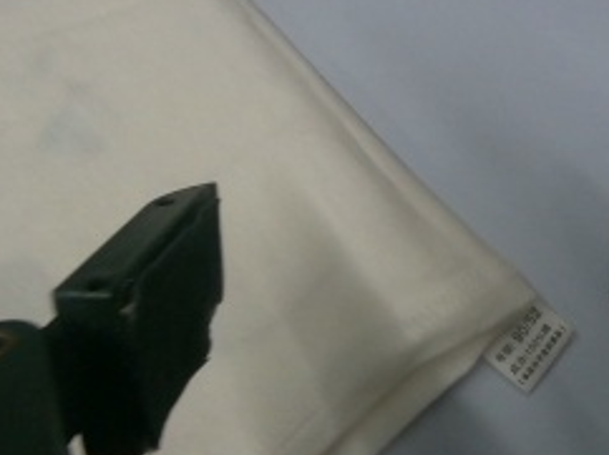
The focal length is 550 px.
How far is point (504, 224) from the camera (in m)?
0.143
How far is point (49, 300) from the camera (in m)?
0.146
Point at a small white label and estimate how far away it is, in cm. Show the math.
Position in the image: (522, 353)
Edges: (504, 374), (559, 319)
Span in the image = sqrt((559 - 504)^2 + (374 - 319)^2) = 78 px
True span: about 1.9 cm
Distance from the camera = focal length * true span / span in the image = 550 * 1.9 / 78 = 13.4 cm
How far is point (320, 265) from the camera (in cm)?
14.3
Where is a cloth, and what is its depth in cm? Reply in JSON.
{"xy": [69, 81], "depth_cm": 18.0}
